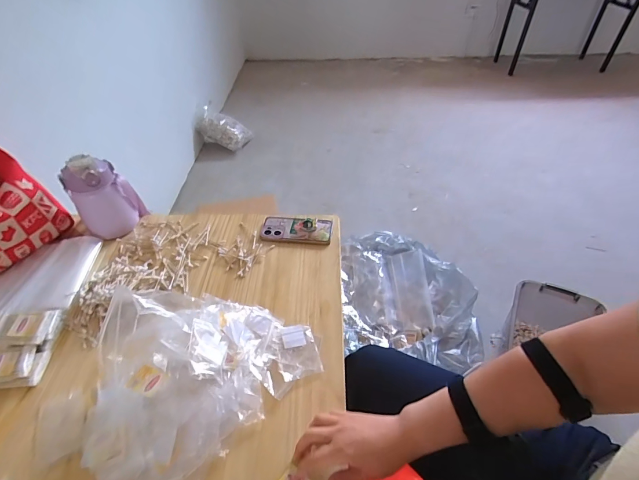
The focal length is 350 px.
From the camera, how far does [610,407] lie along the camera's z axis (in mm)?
320

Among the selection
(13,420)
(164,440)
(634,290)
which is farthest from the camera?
(634,290)

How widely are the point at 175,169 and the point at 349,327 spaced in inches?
52.56

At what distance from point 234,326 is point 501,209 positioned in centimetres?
146.5

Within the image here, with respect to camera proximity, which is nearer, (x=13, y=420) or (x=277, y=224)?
(x=13, y=420)

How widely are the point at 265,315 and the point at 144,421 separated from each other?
9.28 inches

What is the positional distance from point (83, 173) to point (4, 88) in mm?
1186

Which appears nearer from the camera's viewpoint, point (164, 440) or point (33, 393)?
point (164, 440)

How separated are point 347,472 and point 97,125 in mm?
1820

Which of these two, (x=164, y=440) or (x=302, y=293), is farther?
(x=302, y=293)

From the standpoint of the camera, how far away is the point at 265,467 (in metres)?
0.490

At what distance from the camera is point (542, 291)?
1.085 m

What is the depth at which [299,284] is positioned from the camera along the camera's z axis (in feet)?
2.343

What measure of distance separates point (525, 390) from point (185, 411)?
423 millimetres

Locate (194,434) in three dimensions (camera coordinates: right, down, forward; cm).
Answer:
(-16.7, 26.3, 46.5)

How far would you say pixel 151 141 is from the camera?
1786 millimetres

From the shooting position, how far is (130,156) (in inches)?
69.75

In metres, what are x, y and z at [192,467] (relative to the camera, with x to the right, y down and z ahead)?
(-0.167, 0.303, 0.456)

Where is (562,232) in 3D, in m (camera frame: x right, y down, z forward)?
(1.113, -0.032, 1.575)

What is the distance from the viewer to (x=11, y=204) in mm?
712

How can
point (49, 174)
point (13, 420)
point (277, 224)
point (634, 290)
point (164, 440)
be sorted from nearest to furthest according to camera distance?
point (164, 440)
point (13, 420)
point (277, 224)
point (634, 290)
point (49, 174)

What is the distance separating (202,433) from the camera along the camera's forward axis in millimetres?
468

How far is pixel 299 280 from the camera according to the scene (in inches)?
28.54
